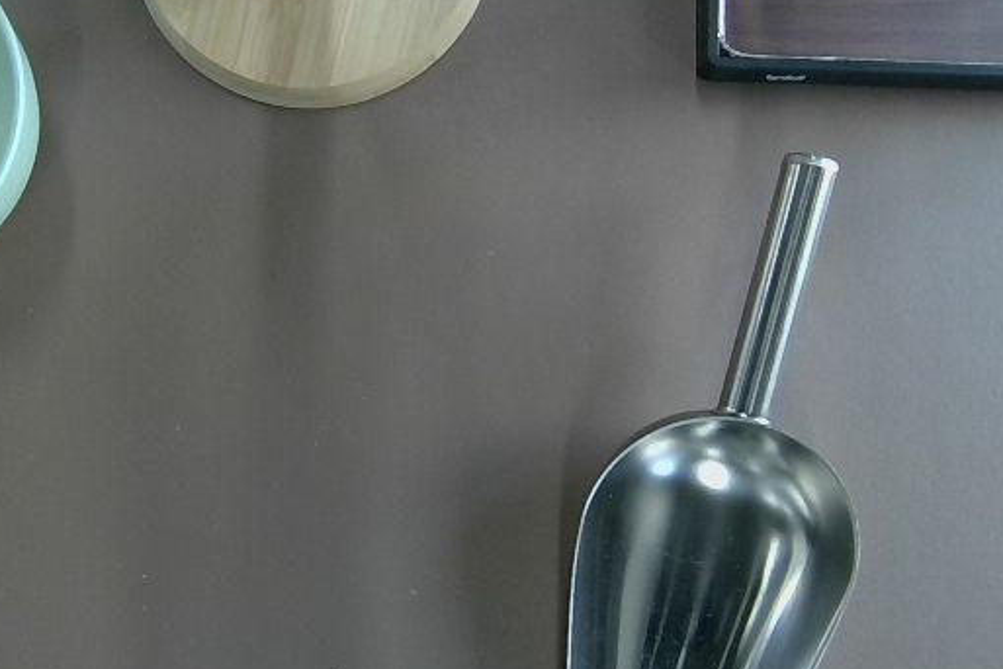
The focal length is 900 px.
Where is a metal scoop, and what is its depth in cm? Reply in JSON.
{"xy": [716, 554], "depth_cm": 33.2}
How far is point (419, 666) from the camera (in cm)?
35.1
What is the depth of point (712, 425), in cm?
32.4
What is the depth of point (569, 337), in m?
0.36
